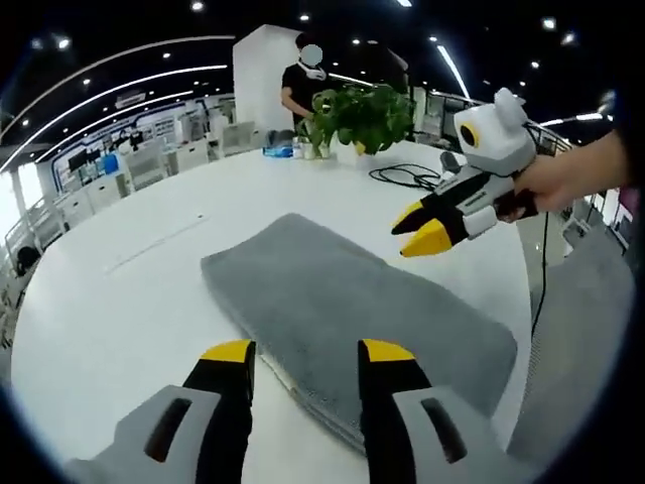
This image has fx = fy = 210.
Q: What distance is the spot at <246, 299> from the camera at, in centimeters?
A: 22.1 centimeters.
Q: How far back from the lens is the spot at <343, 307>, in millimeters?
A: 214 millimeters.
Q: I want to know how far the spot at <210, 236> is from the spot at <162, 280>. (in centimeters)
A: 12.0 centimeters.
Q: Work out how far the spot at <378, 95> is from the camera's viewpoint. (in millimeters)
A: 524 millimeters.
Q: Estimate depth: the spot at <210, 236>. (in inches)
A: 13.4 inches.
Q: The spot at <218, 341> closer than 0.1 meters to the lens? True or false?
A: False.
